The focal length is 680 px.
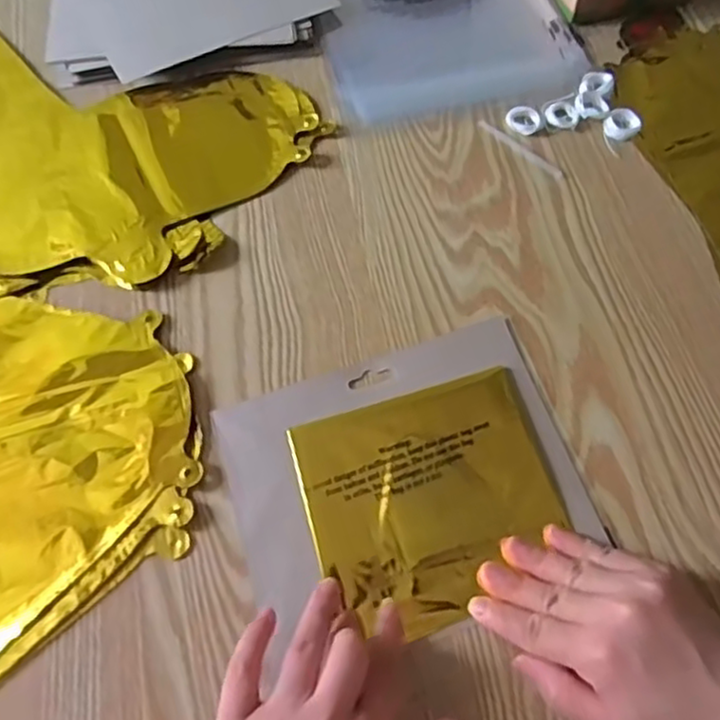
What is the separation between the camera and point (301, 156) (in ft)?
1.666

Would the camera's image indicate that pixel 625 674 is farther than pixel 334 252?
No

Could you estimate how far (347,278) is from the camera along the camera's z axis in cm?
47.2

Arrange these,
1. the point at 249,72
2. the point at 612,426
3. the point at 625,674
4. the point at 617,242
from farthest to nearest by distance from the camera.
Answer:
1. the point at 249,72
2. the point at 617,242
3. the point at 612,426
4. the point at 625,674

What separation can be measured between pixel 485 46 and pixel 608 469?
1.219 feet

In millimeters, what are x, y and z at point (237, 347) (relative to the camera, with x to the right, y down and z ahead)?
(-77, -10, 454)

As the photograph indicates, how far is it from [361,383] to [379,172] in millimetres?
172

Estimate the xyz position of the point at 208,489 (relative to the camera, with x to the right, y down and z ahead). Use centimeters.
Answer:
(-8.5, 7.2, 41.6)

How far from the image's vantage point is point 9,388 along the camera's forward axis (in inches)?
17.45

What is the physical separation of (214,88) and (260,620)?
1.320ft

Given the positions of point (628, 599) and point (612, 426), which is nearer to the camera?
point (628, 599)

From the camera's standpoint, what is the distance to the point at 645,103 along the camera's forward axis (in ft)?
1.736

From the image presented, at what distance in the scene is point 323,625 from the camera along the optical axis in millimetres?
358

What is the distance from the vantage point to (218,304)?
469mm

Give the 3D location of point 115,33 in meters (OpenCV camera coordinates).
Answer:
(-0.202, -0.272, 0.566)

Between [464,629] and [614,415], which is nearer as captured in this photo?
[464,629]

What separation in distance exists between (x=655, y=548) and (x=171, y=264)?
0.355 m

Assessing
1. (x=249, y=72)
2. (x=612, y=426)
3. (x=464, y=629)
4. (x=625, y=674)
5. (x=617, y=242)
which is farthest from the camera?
(x=249, y=72)

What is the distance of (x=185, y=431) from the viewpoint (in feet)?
1.405

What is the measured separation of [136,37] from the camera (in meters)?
0.568

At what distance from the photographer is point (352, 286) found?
0.470 meters

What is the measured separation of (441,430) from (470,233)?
0.495 ft

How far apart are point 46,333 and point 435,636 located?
29.9 centimetres
